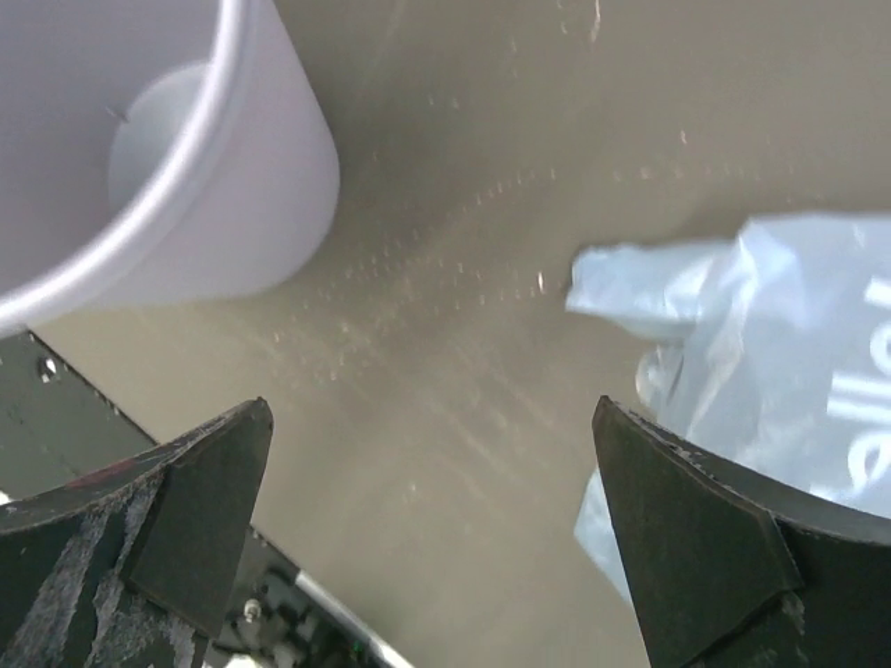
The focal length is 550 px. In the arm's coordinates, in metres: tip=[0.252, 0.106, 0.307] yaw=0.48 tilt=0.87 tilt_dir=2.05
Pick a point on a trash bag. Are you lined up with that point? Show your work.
Trash bag: pixel (766, 369)
Where the gripper would land, going straight down: (435, 361)
Error right in the image ≈ 0.225 m
Error up in the image ≈ 0.001 m
Image right, in the arm's axes = (cos(yaw), sin(yaw)) = (cos(0.48), sin(0.48)) = (0.887, 0.462)
Image up, in the arm's axes = (-sin(yaw), cos(yaw)) = (-0.462, 0.887)
Move = error right * image right + error up * image up = 0.225 * (0.887, 0.462) + 0.001 * (-0.462, 0.887) = (0.199, 0.105) m
New position = tip + move = (0.252, 0.106) + (0.199, 0.105) = (0.451, 0.211) m
Length of the move = sqrt(0.199^2 + 0.105^2) = 0.225 m
Lined up (within 0.02 m)? 0.225 >= 0.02, so no
